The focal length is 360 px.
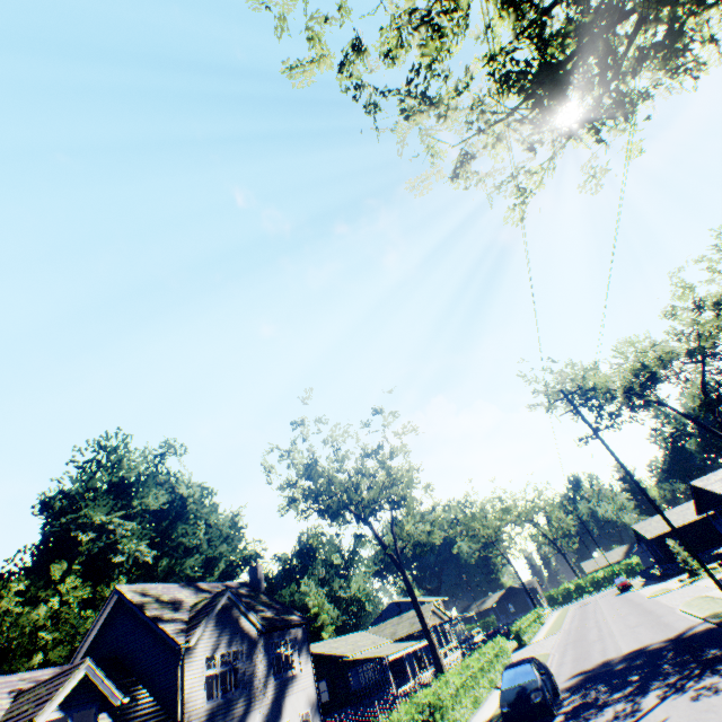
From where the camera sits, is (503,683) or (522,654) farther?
(522,654)

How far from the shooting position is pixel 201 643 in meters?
18.7

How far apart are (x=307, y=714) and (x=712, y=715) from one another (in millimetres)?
21870

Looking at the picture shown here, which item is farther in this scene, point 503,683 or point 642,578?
point 642,578

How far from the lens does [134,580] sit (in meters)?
42.0

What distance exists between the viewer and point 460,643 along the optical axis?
5456cm

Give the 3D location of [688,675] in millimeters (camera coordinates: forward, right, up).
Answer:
(12398, 11255, -10791)

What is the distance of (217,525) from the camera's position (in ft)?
191

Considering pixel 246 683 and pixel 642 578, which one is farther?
pixel 642 578

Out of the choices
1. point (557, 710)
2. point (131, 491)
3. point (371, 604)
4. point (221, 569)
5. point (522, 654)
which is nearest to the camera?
point (557, 710)

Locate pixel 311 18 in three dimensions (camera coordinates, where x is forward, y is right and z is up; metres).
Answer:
(9.77, -1.33, 9.27)

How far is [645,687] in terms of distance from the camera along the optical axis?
12836 millimetres

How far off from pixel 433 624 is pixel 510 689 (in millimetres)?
38144

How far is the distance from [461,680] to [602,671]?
6706 mm

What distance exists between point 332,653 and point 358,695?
3829 millimetres

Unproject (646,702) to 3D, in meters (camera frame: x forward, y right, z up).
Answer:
(11.57, 9.17, -10.94)

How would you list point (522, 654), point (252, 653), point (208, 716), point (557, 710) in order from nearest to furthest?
point (557, 710), point (208, 716), point (252, 653), point (522, 654)

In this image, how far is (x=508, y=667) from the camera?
15875 mm

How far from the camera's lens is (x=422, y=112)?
11672 millimetres

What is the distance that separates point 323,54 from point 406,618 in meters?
53.8

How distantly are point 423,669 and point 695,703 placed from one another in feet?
130

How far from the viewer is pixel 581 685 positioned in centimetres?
1611

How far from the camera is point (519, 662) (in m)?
15.8
